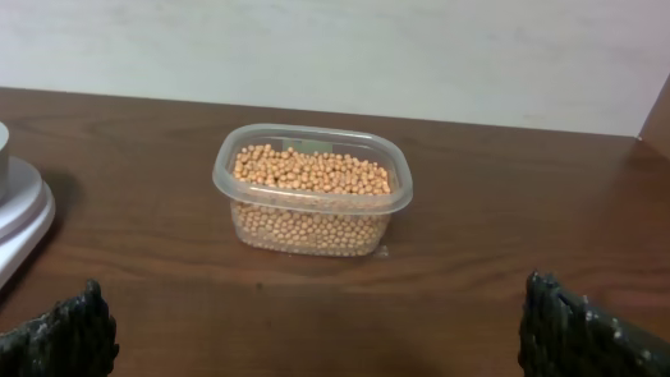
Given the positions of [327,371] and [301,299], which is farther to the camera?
[301,299]

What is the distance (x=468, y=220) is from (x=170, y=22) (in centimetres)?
44.6

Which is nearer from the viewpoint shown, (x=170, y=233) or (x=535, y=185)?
(x=170, y=233)

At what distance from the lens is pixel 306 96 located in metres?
0.603

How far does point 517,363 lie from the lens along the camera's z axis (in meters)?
0.290

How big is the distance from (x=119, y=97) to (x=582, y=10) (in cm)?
65.5

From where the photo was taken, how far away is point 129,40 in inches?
21.19

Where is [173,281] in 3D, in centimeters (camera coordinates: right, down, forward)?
(-12.5, 7.2, 31.4)

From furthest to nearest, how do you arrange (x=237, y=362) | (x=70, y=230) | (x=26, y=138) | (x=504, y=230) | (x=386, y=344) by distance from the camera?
1. (x=26, y=138)
2. (x=504, y=230)
3. (x=70, y=230)
4. (x=386, y=344)
5. (x=237, y=362)

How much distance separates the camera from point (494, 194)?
0.468m

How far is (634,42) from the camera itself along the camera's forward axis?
1.958ft

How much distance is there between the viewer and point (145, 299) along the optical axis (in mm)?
296

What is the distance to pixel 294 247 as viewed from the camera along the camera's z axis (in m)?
0.344

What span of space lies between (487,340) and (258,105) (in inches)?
17.30

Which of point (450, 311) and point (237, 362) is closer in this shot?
point (237, 362)

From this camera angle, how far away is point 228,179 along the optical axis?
0.305 meters

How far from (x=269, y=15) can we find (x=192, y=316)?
404 mm

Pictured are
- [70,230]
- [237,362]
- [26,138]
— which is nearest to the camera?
[237,362]

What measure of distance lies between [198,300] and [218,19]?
38.9cm

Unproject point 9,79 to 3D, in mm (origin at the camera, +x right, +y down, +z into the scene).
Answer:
(-464, -155, 552)

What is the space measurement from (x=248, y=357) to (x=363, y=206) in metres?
0.129

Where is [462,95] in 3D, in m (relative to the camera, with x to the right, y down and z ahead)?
(0.186, -0.137, 0.618)

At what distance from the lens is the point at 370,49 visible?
0.571 m
